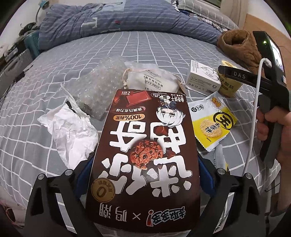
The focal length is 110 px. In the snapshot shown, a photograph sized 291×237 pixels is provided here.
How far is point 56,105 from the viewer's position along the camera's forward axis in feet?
0.544

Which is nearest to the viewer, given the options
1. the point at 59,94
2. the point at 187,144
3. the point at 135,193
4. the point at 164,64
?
the point at 135,193

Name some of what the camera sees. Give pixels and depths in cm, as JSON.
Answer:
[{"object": "bed", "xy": [127, 54], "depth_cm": 30.6}, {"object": "soft white drawstring pouch", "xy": [153, 80], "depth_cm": 16.0}, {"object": "shiny yellow-and-white sachet", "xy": [213, 121], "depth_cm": 15.5}, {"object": "brown cookie box", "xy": [146, 156], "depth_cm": 8.5}, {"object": "small white carton", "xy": [203, 78], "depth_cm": 17.9}]

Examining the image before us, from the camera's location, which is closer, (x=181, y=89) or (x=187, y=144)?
(x=187, y=144)

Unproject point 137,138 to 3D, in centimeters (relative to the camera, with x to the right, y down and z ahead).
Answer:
(-0.6, 1.6, 9.5)

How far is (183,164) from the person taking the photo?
0.080 meters

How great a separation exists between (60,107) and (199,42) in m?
0.842

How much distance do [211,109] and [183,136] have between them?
0.117 metres

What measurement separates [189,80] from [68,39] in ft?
2.919

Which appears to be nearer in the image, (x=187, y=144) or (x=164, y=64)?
(x=187, y=144)

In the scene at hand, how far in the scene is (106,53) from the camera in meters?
0.319

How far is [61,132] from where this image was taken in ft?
0.338

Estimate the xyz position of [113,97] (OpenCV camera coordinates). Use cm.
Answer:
(-5.0, -3.6, 17.4)

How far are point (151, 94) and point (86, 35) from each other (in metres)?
0.824

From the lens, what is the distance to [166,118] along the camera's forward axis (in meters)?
0.110

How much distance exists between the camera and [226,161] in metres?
0.119

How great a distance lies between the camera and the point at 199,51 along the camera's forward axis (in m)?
0.407

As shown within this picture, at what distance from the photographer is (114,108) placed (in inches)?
4.60
